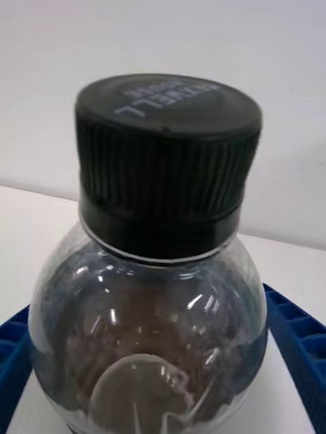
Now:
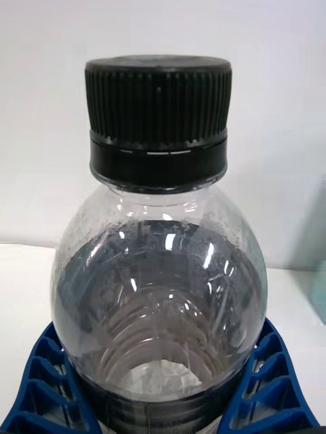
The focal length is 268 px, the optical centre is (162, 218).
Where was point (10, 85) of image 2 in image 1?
out of view
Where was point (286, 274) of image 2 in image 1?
out of view
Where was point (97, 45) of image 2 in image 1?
out of view
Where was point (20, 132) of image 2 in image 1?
[55, 44]
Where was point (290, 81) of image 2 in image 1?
out of view
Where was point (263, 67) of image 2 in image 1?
out of view
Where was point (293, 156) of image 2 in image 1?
out of view
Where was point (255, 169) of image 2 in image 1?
out of view
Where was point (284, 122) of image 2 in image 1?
out of view
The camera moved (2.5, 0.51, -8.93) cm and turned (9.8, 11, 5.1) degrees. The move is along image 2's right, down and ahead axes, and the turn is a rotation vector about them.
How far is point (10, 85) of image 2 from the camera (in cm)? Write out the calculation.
In image 1: out of view, so can't triangulate
Depth by eye ~ 26.4 cm
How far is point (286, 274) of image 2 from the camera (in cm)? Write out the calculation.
In image 1: out of view, so can't triangulate
Depth by eye ~ 38.3 cm
